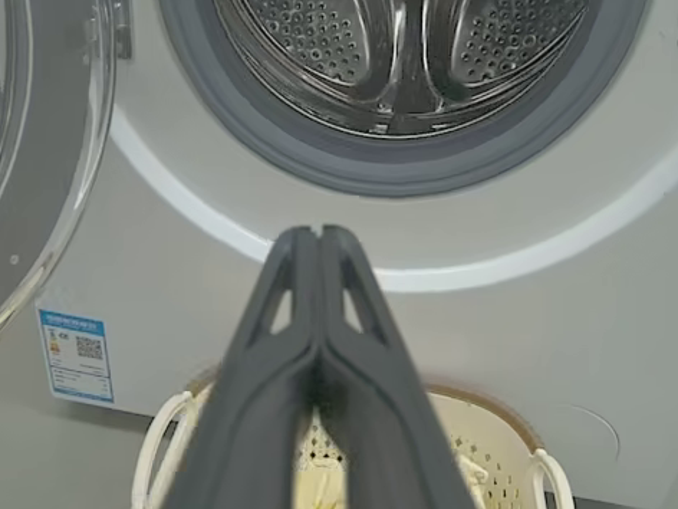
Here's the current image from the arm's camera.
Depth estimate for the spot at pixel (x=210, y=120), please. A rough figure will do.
About 21 inches

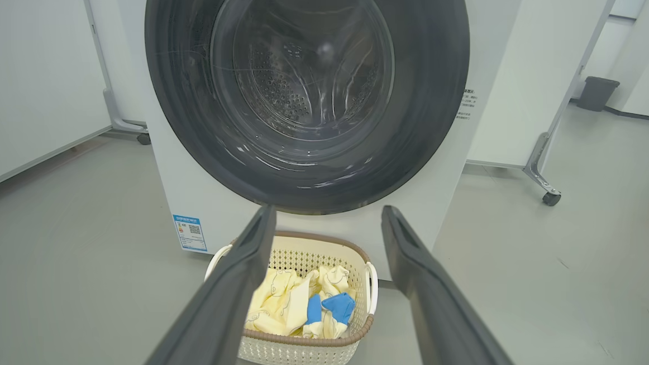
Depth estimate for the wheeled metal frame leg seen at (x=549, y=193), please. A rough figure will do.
About 40 inches

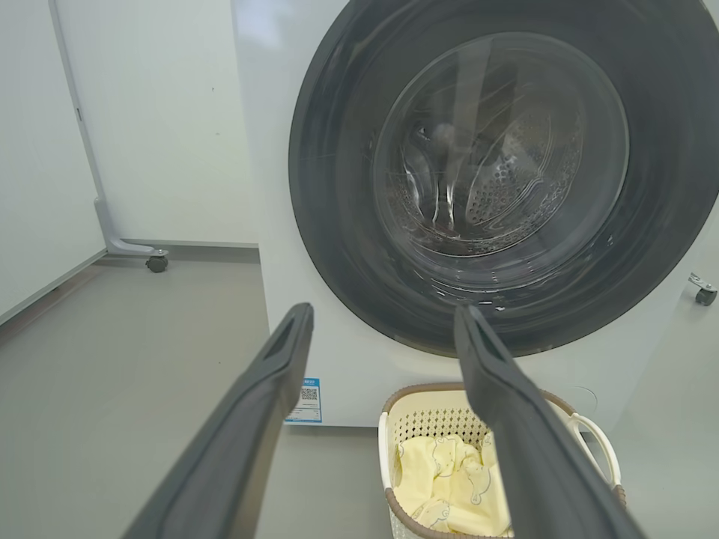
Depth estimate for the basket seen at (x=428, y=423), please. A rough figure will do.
About 23 inches

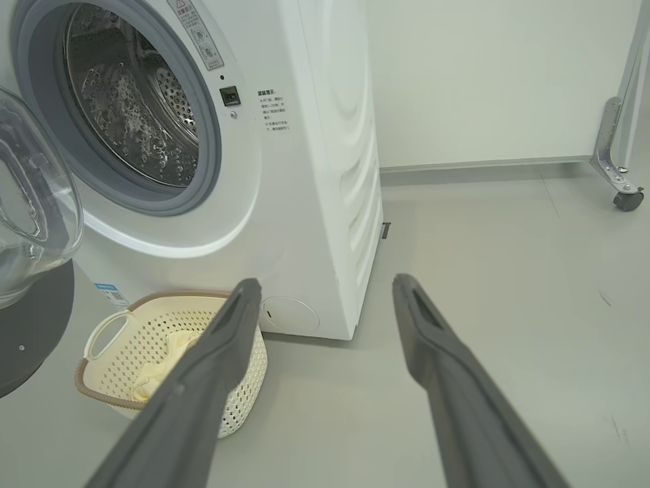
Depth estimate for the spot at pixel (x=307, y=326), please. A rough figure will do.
About 24 inches

